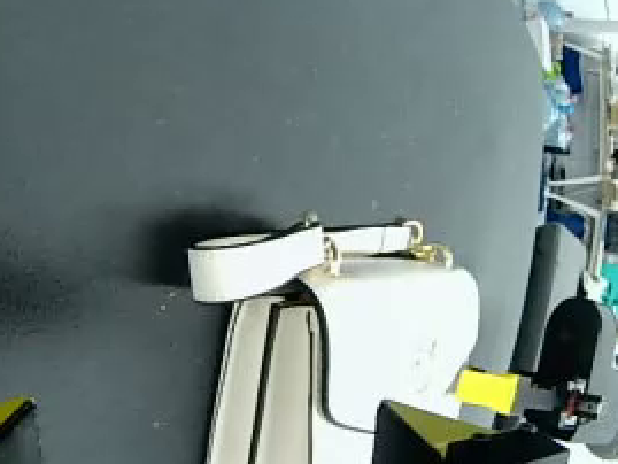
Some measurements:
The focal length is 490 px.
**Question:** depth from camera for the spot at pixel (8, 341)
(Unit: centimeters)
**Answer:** approximately 13.2 centimeters

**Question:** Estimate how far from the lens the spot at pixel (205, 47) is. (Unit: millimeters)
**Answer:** approximately 183 millimeters

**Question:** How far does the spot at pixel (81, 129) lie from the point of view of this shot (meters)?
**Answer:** approximately 0.145 meters

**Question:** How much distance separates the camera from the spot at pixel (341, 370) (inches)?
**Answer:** approximately 7.4 inches

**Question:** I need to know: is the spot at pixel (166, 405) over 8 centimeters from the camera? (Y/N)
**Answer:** Y

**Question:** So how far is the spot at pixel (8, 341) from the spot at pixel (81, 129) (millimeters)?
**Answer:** approximately 75 millimeters

